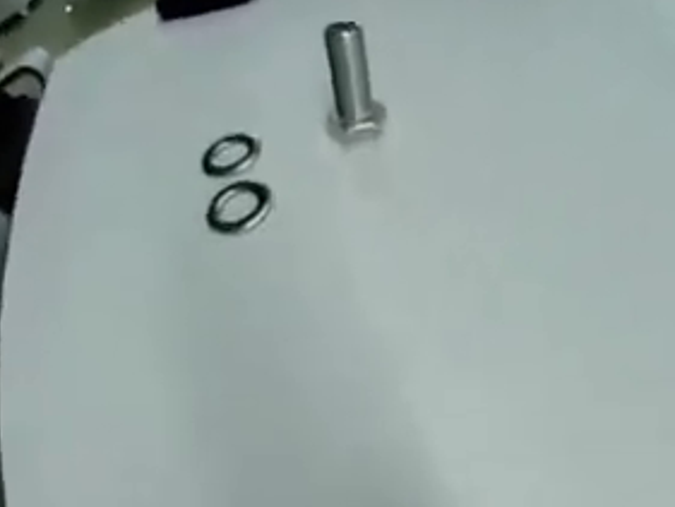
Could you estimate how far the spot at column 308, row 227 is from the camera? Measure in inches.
9.8 in
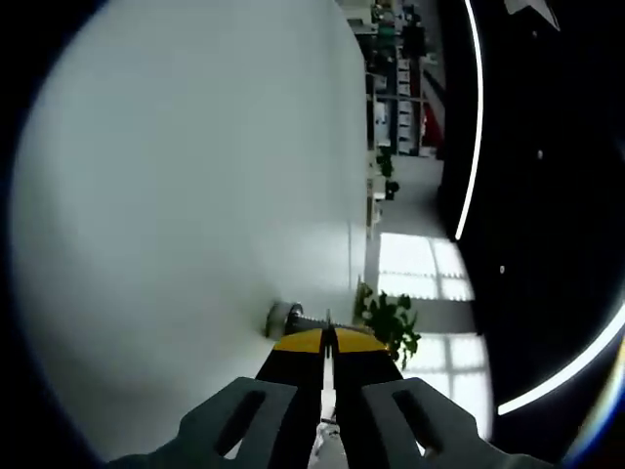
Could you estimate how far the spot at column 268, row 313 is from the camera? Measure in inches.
5.4 in
